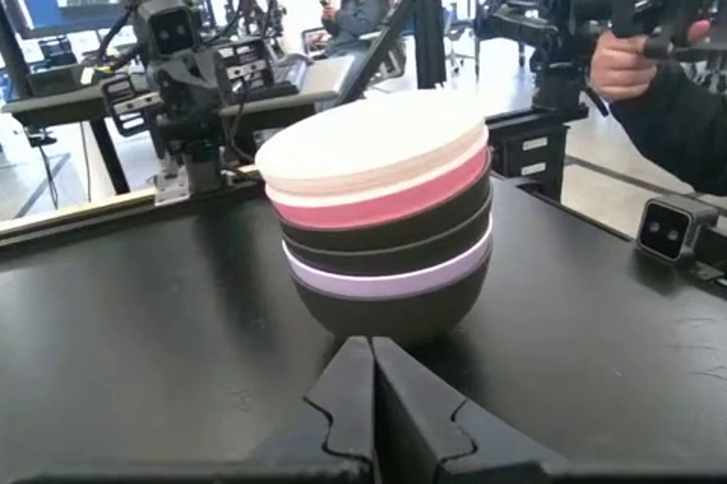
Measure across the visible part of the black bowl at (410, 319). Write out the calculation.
Actual size ~ 11.1 cm
Edges: (313, 314), (477, 298)
Size in pixels = sqrt((477 - 313)**2 + (314 - 298)**2) = 165 px
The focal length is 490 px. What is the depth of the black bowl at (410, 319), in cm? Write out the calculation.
Distance = focal length * actual size / size in pixels = 490 * 11.1 / 165 = 33.0 cm
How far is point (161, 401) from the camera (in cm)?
36.9
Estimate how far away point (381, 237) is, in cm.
28.5
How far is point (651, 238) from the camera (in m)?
0.422
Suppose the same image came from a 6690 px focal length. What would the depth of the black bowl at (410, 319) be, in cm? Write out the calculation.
Distance = focal length * actual size / size in pixels = 6690 * 11.1 / 165 = 450.1 cm
